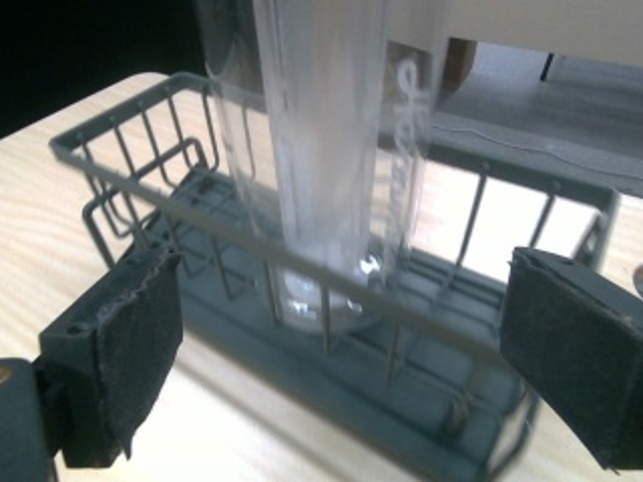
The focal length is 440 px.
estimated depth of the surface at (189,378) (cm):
23
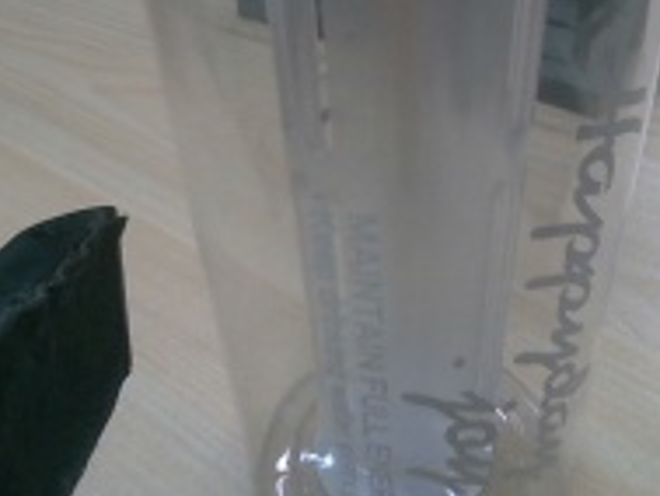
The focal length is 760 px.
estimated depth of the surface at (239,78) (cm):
10
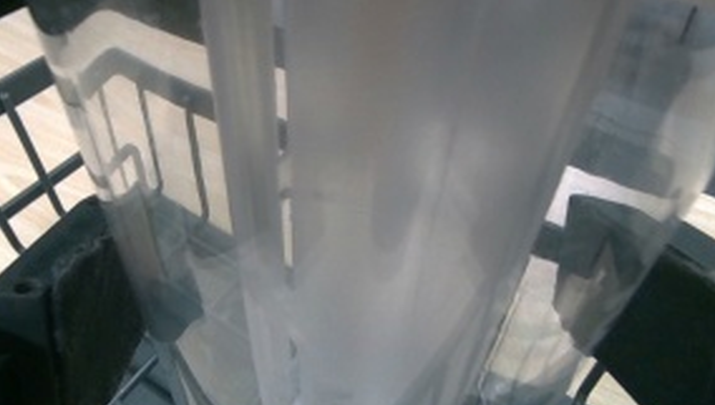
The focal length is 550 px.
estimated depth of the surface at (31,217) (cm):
25
